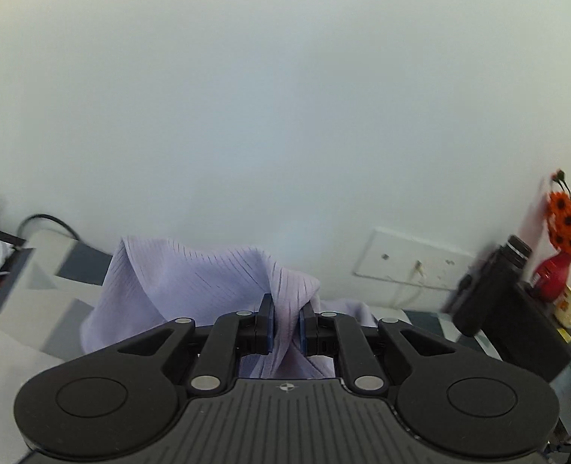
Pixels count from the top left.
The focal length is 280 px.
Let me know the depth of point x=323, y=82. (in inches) approximately 12.5 in
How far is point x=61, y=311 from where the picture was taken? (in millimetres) approximately 271 mm
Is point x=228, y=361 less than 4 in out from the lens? yep
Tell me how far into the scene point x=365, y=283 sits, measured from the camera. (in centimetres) approximately 48.3 cm
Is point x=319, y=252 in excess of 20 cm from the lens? yep
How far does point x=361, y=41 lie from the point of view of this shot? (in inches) approximately 11.5 in
